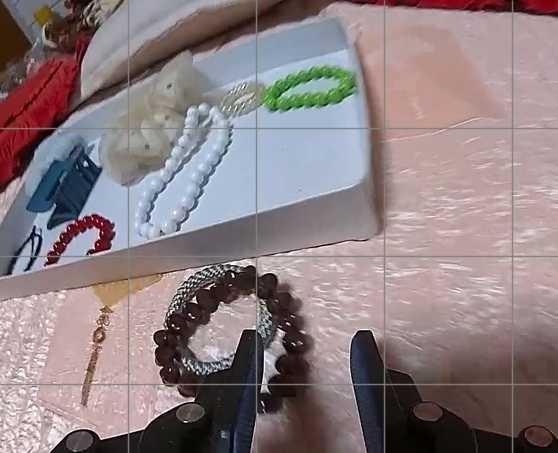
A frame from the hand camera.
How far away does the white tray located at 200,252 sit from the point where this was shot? 17.8 cm
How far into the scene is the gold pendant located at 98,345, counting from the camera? 18.7 cm
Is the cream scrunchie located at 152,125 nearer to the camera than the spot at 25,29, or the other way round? the cream scrunchie located at 152,125
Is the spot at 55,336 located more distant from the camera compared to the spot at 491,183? yes
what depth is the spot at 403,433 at 6.9 cm
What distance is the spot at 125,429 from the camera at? 14.7 cm
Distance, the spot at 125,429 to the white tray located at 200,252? 9.5 cm
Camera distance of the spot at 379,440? 7.1 cm
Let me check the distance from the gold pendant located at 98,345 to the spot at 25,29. 145.3 cm
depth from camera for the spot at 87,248 24.5 cm
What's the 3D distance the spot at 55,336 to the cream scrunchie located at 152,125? 16.4 cm
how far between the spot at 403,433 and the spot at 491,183 13.1 cm
